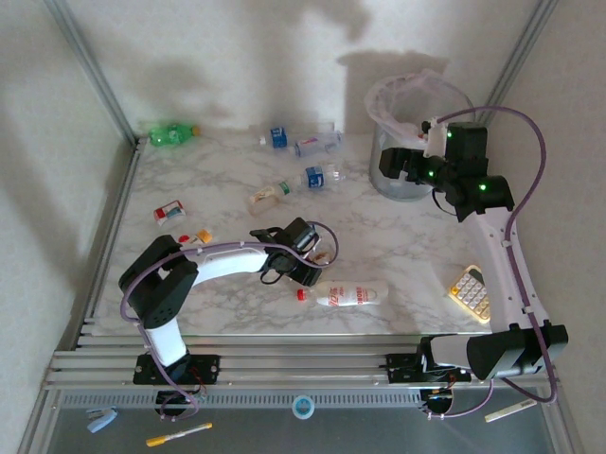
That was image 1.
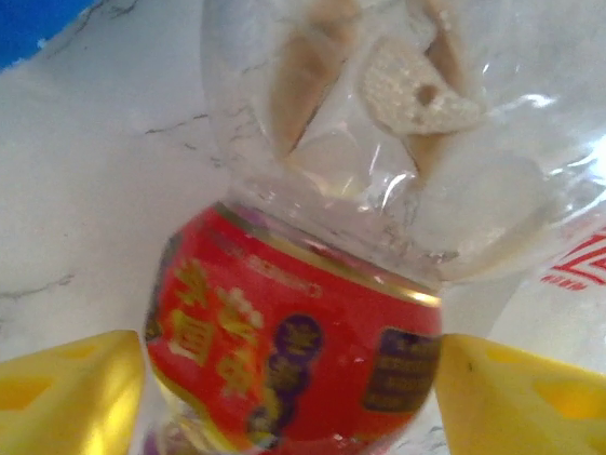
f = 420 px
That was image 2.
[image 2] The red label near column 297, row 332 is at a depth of 77 mm.
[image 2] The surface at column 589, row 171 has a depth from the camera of 123 mm.
